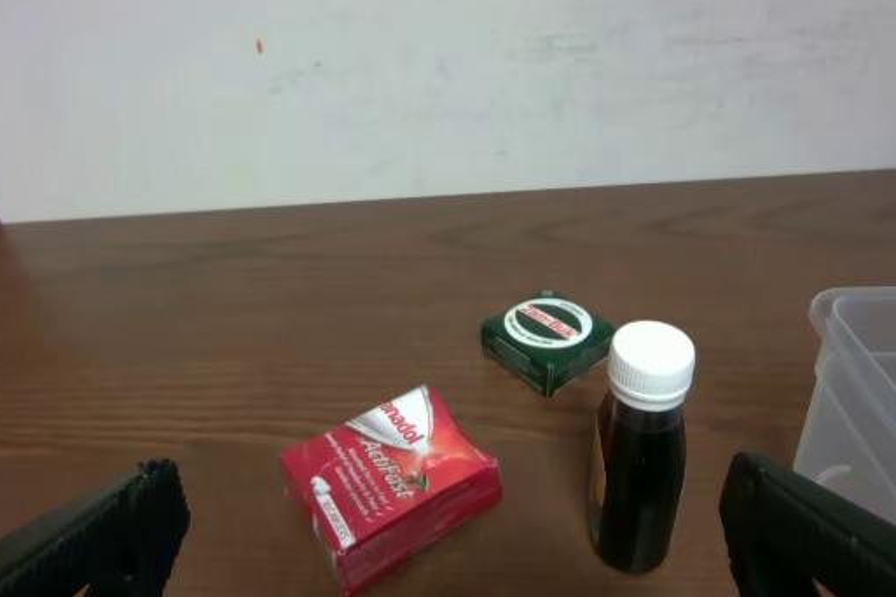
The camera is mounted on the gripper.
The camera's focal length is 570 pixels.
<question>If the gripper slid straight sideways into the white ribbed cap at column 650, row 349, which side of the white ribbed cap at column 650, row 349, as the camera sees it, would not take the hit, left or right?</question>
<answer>right</answer>
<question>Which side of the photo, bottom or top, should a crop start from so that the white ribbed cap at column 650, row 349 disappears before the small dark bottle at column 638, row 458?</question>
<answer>top</answer>
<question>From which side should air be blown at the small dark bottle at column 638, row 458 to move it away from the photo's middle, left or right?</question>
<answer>left</answer>
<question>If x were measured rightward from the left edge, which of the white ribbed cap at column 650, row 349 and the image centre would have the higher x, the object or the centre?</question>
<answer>the object</answer>
